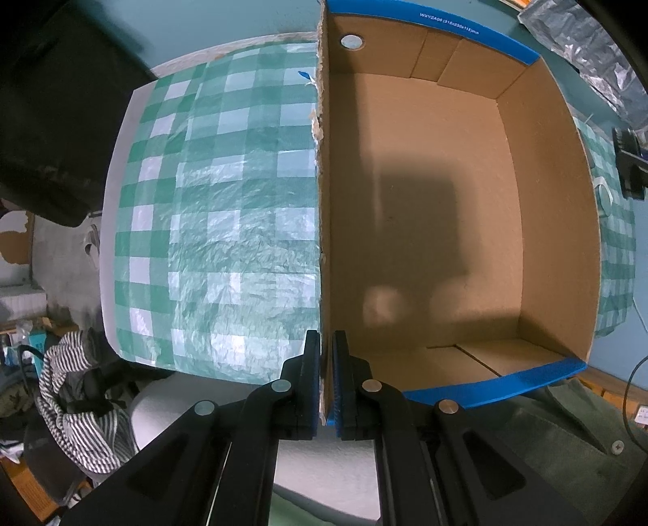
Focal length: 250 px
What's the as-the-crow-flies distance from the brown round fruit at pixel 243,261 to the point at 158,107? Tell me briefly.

The camera can't see the brown round fruit from here.

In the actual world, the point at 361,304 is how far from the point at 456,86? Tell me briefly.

Estimated: 277 millimetres.

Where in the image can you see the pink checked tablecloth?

I can't tell, because I don't see any pink checked tablecloth.

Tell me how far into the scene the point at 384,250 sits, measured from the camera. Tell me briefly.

213 millimetres from the camera.

